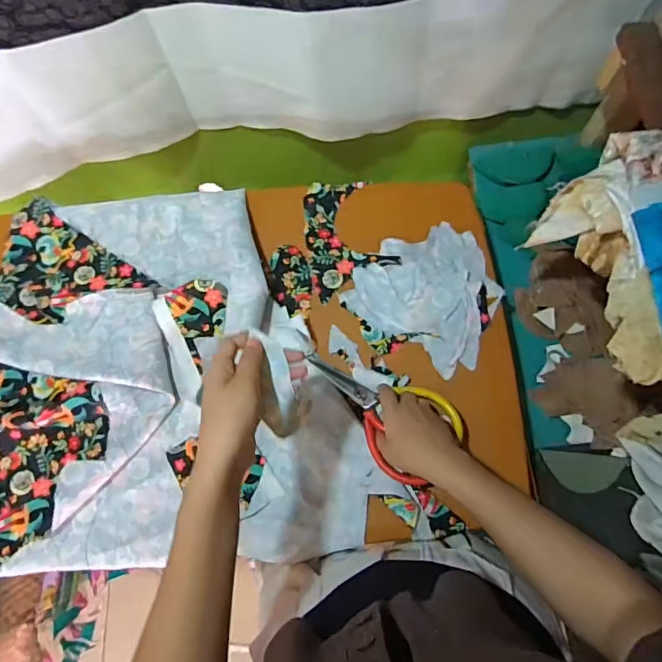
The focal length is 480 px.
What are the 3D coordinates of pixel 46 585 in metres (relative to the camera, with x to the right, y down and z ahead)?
(-0.648, 0.580, 1.092)

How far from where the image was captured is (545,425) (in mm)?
685

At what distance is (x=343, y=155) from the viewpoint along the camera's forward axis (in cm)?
88.9

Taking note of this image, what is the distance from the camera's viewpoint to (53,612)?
3.686ft

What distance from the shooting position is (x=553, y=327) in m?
0.699

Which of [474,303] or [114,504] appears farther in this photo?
[474,303]

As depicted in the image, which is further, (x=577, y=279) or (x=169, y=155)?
(x=169, y=155)

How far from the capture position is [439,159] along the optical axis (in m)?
0.884

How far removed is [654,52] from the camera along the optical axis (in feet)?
1.841

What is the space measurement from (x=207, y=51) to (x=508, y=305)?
58.4cm

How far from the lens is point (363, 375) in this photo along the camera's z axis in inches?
24.00

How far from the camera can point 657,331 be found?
448mm

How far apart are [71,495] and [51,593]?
762 millimetres

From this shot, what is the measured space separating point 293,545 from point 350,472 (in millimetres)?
106

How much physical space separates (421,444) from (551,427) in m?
0.289

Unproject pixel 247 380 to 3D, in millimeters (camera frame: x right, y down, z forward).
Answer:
(-67, 40, 385)

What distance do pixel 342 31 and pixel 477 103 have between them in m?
0.273

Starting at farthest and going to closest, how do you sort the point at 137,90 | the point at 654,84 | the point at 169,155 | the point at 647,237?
the point at 169,155
the point at 137,90
the point at 654,84
the point at 647,237

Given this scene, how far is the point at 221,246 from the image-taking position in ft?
2.116

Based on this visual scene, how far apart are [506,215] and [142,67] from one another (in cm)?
61.3

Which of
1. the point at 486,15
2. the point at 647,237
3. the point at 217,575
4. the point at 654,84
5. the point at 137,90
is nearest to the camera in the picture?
the point at 217,575

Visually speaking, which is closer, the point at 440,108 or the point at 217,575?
the point at 217,575

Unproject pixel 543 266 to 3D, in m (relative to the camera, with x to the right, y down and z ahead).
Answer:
(0.323, -0.099, 0.729)
